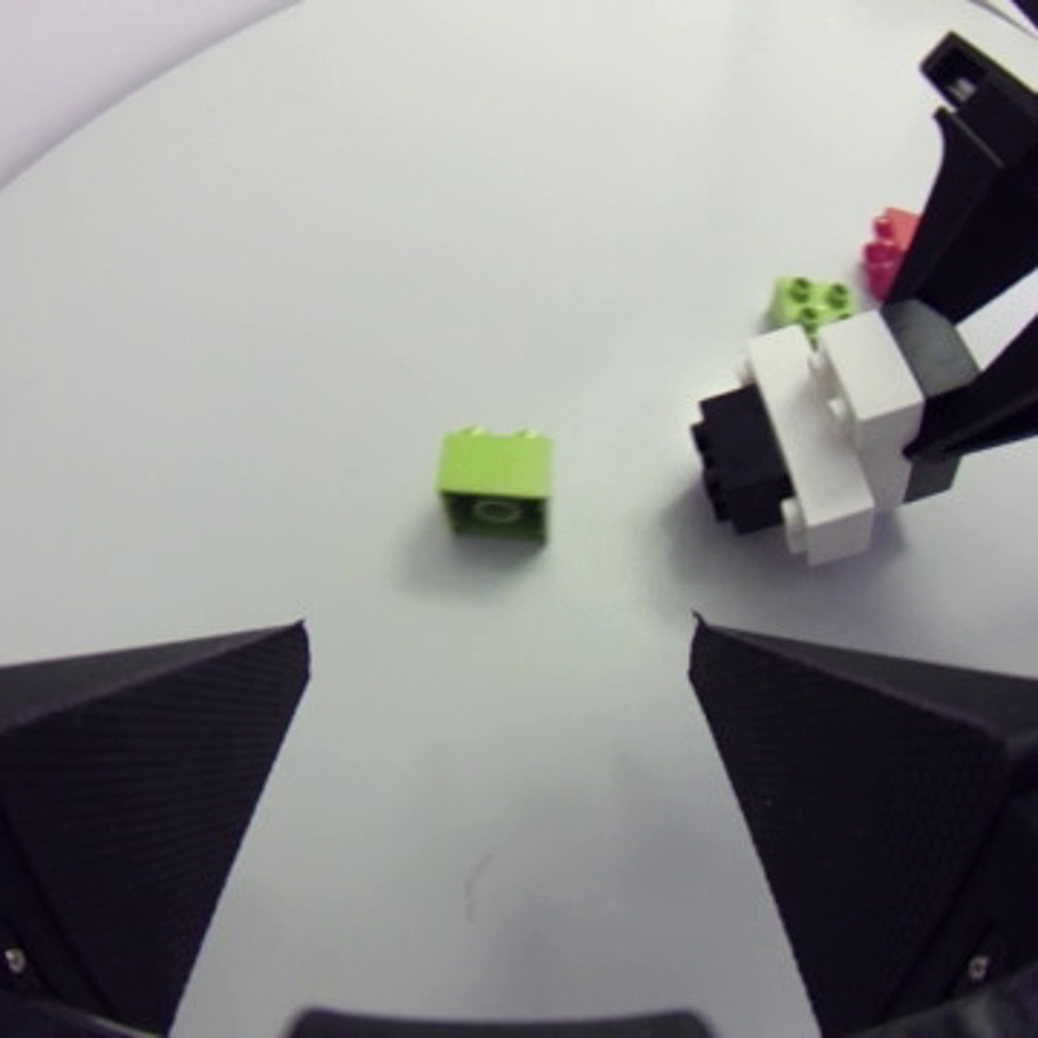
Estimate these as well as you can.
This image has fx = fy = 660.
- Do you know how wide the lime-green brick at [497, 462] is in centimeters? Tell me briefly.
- Side to side, the width of the lime-green brick at [497, 462] is about 3.0cm.
